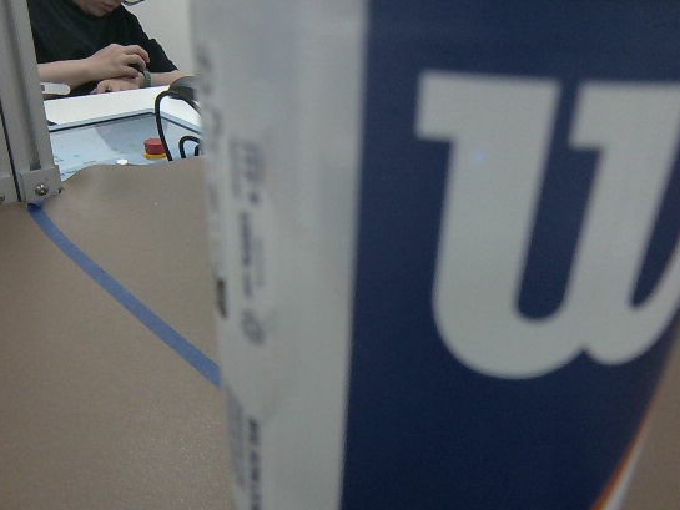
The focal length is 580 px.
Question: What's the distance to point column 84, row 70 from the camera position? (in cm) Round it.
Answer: 131

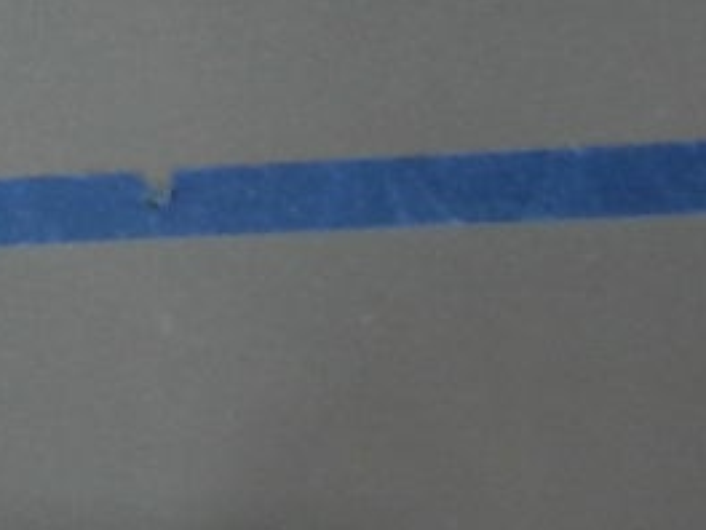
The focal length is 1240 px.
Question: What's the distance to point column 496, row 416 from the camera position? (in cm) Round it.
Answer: 18

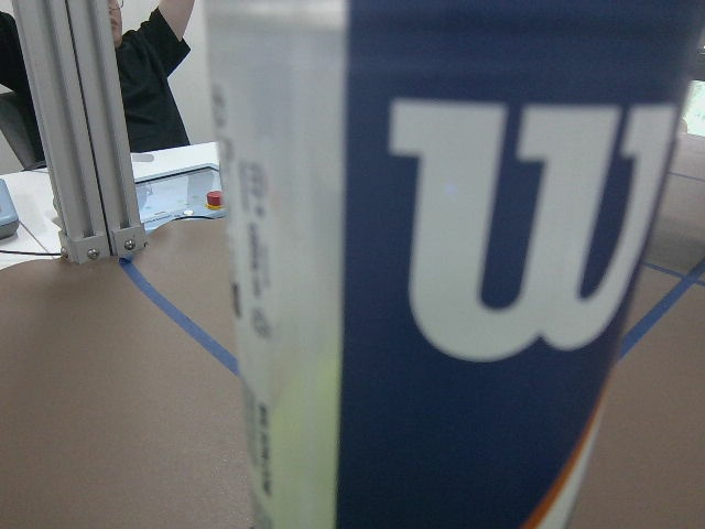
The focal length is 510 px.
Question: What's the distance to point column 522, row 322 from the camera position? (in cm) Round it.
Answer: 12

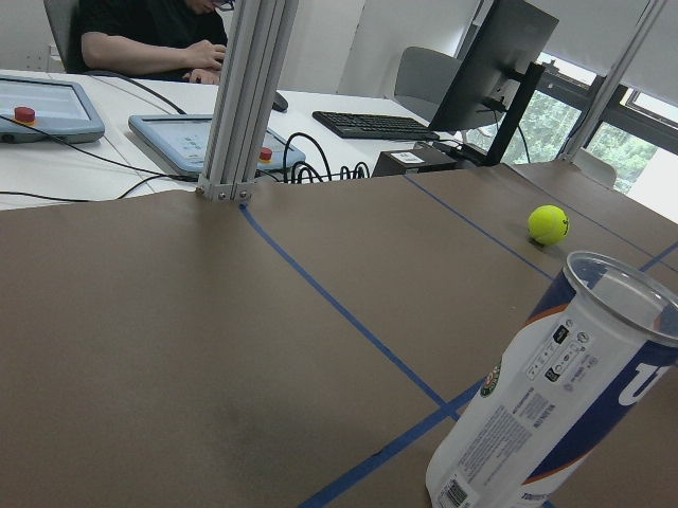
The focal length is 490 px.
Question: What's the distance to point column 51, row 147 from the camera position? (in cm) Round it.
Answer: 80

